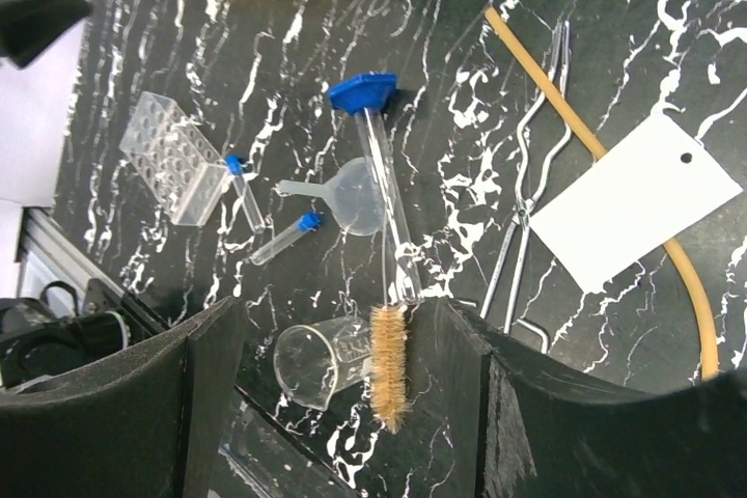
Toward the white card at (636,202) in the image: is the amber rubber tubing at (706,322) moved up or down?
up
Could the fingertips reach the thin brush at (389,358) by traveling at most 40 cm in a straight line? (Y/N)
Y
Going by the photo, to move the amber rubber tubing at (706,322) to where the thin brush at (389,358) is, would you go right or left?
left
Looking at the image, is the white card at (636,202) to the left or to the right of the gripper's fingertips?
right
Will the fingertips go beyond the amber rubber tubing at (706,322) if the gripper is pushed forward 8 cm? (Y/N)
Y
